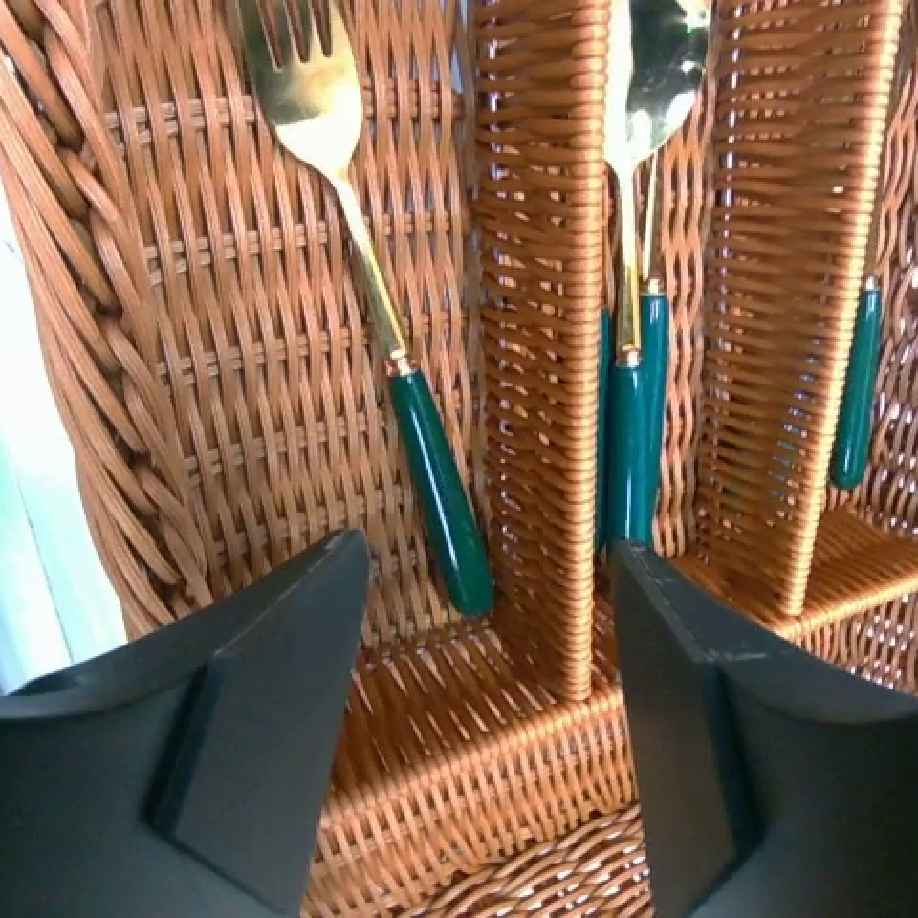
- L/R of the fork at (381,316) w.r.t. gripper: Left
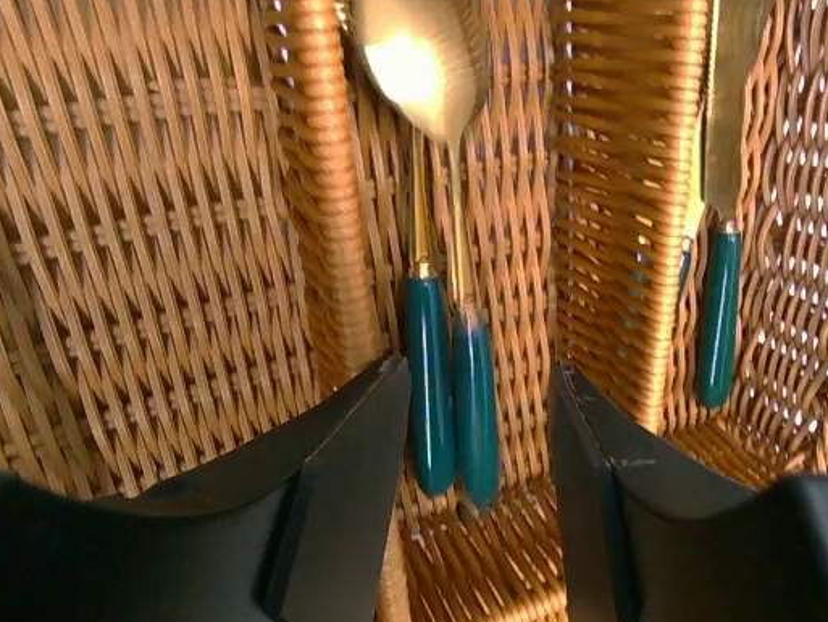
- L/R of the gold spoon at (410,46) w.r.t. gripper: Left
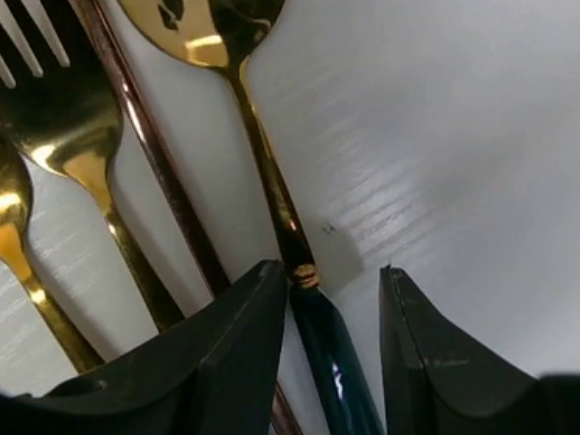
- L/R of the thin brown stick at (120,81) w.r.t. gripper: Left
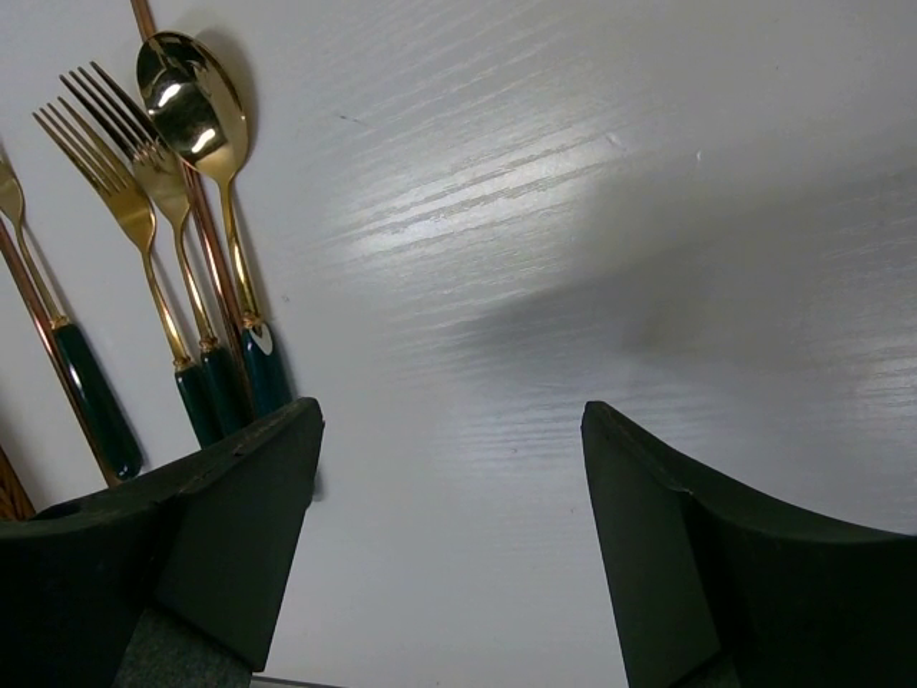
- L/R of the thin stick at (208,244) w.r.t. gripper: Left
